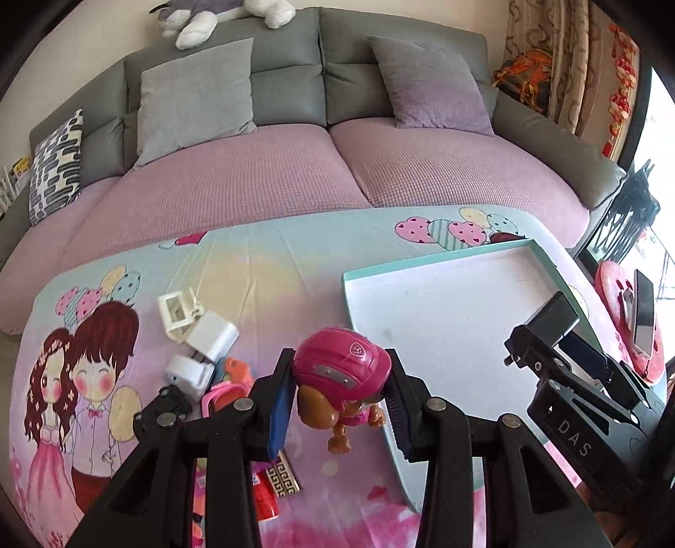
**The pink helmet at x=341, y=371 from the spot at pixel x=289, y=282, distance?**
Somewhere around 21.4 centimetres.

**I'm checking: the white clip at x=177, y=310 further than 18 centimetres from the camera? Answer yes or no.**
yes

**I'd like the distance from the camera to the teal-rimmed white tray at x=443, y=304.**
About 26.9 centimetres from the camera.

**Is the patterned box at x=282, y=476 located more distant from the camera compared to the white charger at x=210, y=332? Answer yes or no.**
no

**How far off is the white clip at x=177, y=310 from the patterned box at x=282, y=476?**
About 19.7 centimetres, straight-line.

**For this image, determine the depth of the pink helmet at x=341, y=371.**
The depth is 9.0 centimetres.

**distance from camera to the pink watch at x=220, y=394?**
Its depth is about 19.0 centimetres.

